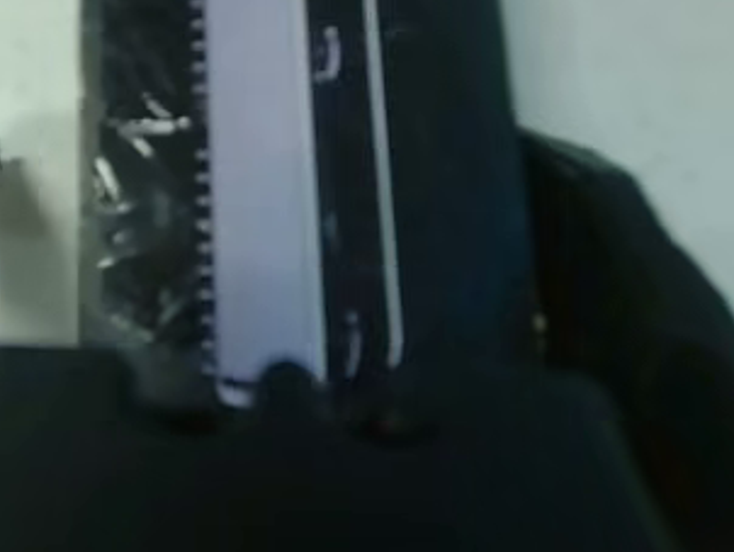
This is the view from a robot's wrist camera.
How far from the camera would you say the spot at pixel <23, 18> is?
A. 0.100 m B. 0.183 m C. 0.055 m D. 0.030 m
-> A
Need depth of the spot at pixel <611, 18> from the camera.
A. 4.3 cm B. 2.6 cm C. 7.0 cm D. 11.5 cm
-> D
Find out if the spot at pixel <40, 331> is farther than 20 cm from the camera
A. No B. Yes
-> A
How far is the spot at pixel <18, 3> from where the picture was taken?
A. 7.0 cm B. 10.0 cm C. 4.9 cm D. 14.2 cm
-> B
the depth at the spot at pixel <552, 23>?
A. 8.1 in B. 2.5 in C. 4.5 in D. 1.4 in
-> C
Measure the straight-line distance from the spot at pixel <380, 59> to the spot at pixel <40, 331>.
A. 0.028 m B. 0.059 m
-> B
